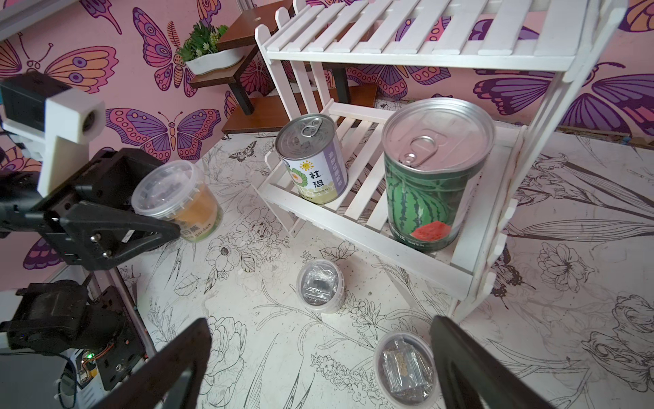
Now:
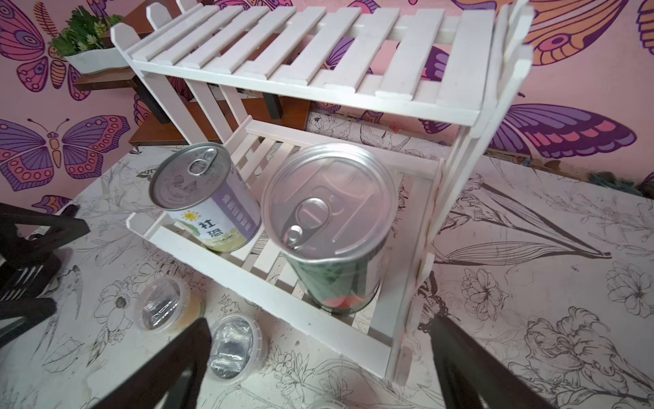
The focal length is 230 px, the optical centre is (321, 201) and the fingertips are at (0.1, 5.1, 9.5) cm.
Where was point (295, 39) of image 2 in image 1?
[399, 21]
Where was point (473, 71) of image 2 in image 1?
[569, 27]
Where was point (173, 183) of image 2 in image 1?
[291, 142]
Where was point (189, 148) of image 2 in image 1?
[299, 118]
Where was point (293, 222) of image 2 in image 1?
[406, 151]
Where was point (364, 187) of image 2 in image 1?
[464, 127]
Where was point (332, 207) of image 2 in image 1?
[438, 141]
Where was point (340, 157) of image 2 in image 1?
[440, 108]
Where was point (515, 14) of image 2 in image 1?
out of view
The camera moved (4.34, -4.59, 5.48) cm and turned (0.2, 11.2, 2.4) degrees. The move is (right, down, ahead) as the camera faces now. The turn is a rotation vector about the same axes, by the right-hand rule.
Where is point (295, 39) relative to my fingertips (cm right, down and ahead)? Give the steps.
In image 1: (399, 21)
Lens distortion: small
Corrected for the turn = (399, 21) rotated by (-0.2, -11.2, -2.4) degrees = (344, 28)
Parallax in x = 344 - 295 = 49 px
Pixels from centre = 344 - 321 = 23 px
Depth = (focal length × move right - pixels from centre × move ahead) / parallax = (230 × 4.34 - 23 × 5.48) / 49 = (998.2 - 126.04) / 49 = 872.16 / 49 = 17.8 cm
Right of the camera ≈ -2.0 cm
Down from the camera ≈ -11.7 cm
From the fingertips = (right, down, depth) - fingertips = (-2.0, -11.7, 17.8) - (0.1, 5.1, 9.5) = (-2.1, -16.8, 8.3) cm
Would closing now pinch that exact spot? no
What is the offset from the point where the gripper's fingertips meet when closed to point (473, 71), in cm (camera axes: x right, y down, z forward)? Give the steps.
In image 1: (569, 27)
Lens distortion: small, but non-square pixels can throw off triangulation
Depth ≈ 12.2 cm
Right of the camera ≈ 8.1 cm
Down from the camera ≈ -6.4 cm
From the fingertips = (right, down, depth) - fingertips = (8.1, -6.4, 12.2) - (0.1, 5.1, 9.5) = (8.0, -11.5, 2.7) cm
Would closing now pinch that exact spot? no
